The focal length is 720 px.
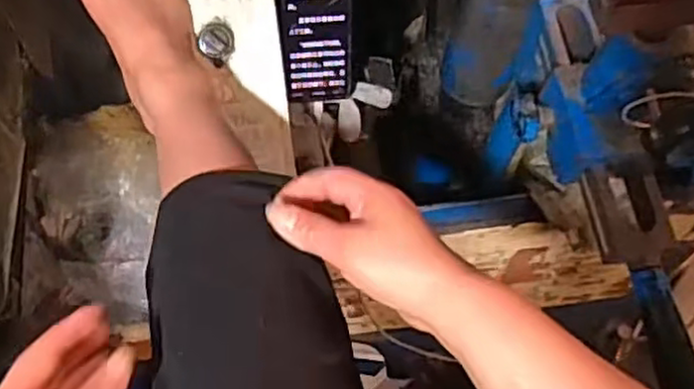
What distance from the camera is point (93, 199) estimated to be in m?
1.077

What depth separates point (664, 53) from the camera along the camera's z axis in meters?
0.431

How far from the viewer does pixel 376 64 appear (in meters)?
0.829

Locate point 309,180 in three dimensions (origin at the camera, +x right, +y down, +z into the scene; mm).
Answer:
(-27, -10, 484)

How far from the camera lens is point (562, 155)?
49.9 cm

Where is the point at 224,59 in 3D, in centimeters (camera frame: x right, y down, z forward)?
(-12.3, -13.4, 69.2)

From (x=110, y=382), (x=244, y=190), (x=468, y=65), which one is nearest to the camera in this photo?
(x=110, y=382)

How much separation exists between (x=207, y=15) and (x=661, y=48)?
0.419 m

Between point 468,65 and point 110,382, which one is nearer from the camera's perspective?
point 110,382

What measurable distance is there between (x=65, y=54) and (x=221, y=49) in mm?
509

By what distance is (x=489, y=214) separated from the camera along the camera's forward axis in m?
0.815

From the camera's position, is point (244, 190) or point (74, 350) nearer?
point (74, 350)

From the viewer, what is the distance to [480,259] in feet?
2.916

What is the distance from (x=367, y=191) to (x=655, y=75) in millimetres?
183

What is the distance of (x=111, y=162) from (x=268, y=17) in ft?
1.636

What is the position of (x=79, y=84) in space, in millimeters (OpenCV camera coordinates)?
(-425, -175, 1089)

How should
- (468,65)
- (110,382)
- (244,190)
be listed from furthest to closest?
(468,65), (244,190), (110,382)

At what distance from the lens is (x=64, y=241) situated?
1067mm

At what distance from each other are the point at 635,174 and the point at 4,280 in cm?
53.5

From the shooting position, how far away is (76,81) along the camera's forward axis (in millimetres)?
1085

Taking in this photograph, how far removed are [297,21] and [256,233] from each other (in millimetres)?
352

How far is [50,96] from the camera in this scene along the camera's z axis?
1060 mm
